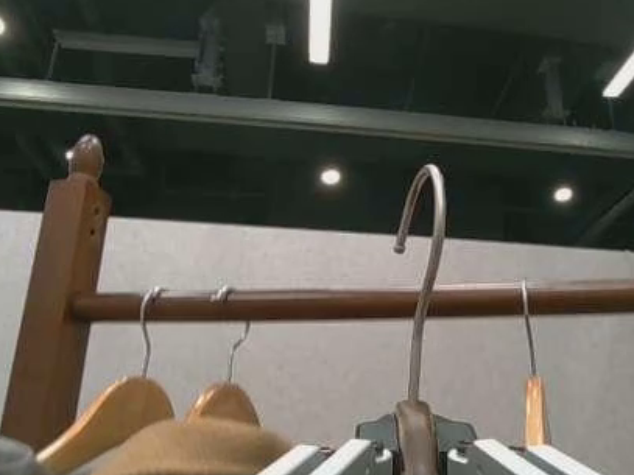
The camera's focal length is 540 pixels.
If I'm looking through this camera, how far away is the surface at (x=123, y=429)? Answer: Roughly 0.43 m
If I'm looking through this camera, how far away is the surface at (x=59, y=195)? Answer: Roughly 0.52 m
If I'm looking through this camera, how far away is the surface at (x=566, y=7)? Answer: Roughly 3.05 m
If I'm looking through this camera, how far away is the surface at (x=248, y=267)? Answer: Roughly 2.03 m
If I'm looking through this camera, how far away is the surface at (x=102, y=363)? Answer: Roughly 1.81 m
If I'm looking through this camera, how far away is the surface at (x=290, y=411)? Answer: Roughly 1.84 m
